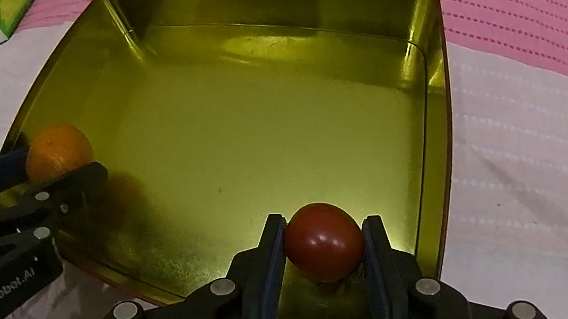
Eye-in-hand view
Prompt: Is the dark red tomato more than 60 millimeters in width?
(a) No (b) Yes
Response: a

Prompt: From the dark red tomato at pixel (325, 246), how far is the mandarin at pixel (58, 149)?
(a) 202 millimeters (b) 139 millimeters
Response: b

Prompt: Which sits closer to the camera, the dark red tomato or the mandarin, in this frame?
(a) the dark red tomato (b) the mandarin
Response: a

